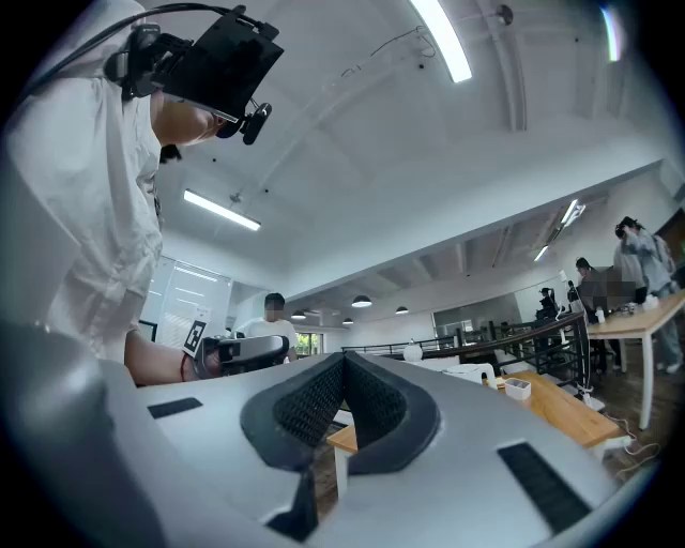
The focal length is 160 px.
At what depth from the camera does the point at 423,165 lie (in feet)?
6.95

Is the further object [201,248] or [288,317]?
[288,317]

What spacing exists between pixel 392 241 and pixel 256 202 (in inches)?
107.84

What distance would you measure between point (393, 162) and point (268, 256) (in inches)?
130.53

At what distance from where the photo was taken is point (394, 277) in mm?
6286

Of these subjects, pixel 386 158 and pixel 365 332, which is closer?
pixel 386 158

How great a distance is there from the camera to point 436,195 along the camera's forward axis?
6.282ft

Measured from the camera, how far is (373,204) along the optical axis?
259.5 centimetres

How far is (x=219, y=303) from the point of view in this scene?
266.4 centimetres

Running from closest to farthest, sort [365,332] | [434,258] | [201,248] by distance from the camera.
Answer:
[201,248] < [434,258] < [365,332]

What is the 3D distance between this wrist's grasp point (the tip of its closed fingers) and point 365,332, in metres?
8.35

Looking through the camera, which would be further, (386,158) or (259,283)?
(259,283)

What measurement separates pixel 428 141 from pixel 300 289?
3.48 meters

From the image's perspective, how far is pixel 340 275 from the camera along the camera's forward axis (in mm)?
2599

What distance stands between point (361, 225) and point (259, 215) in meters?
2.26

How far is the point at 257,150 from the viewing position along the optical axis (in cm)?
199.4

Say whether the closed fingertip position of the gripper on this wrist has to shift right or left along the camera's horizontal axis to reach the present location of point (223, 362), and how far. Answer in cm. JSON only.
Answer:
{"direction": "left", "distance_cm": 17.1}

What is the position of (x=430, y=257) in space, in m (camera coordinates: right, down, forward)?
(2.988, -0.565, 5.112)

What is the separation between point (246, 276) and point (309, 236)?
1659mm

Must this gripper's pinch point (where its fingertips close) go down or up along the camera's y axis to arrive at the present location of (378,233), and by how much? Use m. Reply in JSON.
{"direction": "up", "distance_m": 0.656}

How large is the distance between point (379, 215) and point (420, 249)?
3.026 ft

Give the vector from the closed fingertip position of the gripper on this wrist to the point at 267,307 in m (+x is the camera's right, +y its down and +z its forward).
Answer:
(-0.749, 0.284, 1.406)

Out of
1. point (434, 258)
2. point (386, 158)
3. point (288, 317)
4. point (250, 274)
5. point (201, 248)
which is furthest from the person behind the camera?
point (288, 317)

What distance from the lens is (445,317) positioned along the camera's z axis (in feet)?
20.52

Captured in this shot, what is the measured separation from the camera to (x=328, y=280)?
2.75m

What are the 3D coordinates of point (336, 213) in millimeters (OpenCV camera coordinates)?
(-127, -1212, 3131)

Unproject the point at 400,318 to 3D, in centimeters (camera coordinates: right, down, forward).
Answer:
(263.8, 202.9, 702.6)
